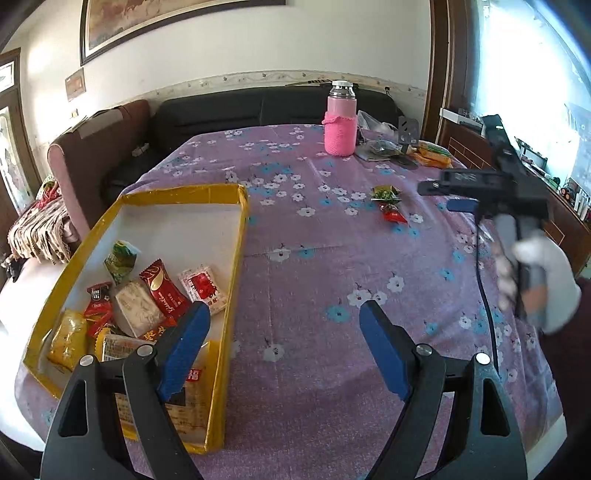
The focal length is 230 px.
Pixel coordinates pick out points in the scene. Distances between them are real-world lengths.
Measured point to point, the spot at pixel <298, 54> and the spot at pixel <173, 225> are 1.68 meters apart.
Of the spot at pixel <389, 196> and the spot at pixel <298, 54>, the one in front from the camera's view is the spot at pixel <389, 196>.
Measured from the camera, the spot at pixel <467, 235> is 0.30 meters away.
